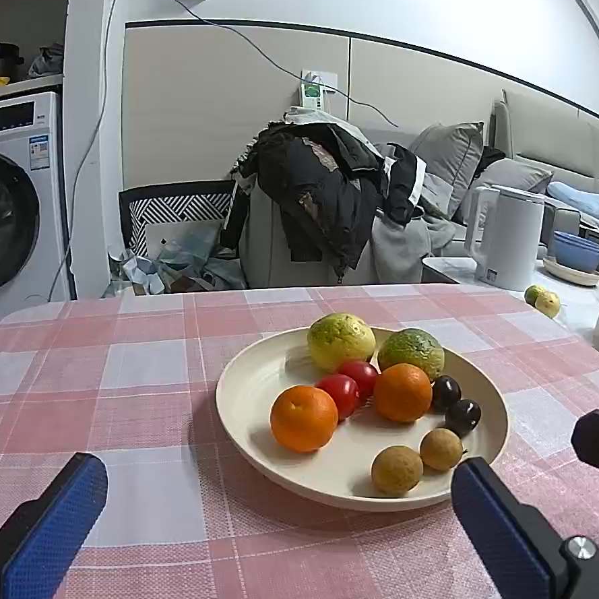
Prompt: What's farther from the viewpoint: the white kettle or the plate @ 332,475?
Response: white kettle

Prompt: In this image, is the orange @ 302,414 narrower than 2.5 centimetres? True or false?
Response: false

